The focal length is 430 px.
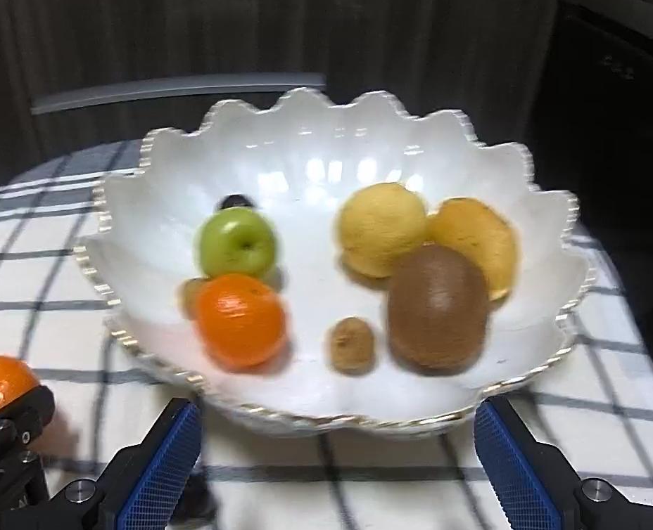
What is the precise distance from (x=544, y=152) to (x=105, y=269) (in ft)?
2.522

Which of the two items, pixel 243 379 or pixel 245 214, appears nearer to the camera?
pixel 243 379

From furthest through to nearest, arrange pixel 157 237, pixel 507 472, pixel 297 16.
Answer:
pixel 297 16 → pixel 157 237 → pixel 507 472

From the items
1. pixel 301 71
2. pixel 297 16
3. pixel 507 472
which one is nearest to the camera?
pixel 507 472

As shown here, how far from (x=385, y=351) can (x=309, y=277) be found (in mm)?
71

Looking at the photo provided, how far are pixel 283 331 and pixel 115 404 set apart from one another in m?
0.102

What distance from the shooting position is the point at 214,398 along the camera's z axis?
14.2cm

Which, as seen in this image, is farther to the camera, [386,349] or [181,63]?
[181,63]

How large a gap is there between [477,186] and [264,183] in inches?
6.32

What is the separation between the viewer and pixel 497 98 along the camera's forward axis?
0.771 metres

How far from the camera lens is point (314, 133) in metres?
0.338

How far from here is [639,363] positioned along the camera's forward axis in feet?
0.772

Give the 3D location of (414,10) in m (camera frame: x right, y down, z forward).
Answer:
(0.150, -0.447, 0.652)

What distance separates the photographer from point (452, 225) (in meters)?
0.260

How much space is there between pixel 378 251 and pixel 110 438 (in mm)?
178

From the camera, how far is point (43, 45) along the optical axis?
0.611 m

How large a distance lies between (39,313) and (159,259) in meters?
0.098

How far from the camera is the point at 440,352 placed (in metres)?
0.199

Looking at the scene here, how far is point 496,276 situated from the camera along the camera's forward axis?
0.235 metres

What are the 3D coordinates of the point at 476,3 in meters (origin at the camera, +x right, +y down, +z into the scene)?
(0.263, -0.471, 0.640)

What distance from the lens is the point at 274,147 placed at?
0.331m

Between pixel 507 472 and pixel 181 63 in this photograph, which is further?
pixel 181 63

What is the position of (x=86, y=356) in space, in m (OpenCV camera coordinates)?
(-0.143, 0.053, 0.225)
